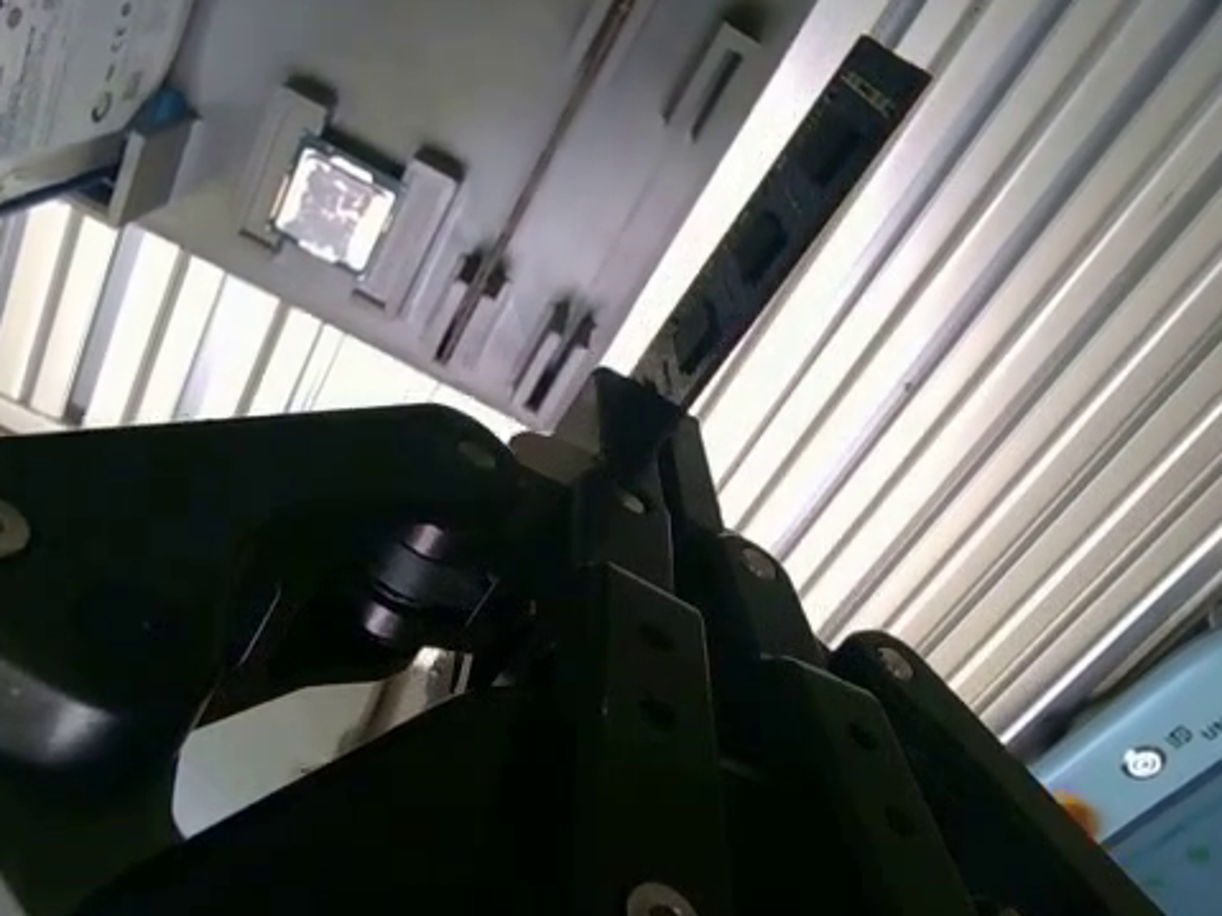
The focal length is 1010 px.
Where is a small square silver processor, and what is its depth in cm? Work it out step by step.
Pixel: (332, 210)
Edges: (286, 183), (385, 232)
Size in the image = sqrt((385 - 286)^2 + (232 - 183)^2) = 110 px
Real size ≈ 3.6 cm
Depth = focal length * real size / size in the image = 1010 * 3.6 / 110 = 33.1 cm
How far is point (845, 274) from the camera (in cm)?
35.2
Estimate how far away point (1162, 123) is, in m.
0.322
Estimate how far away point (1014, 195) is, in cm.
33.6
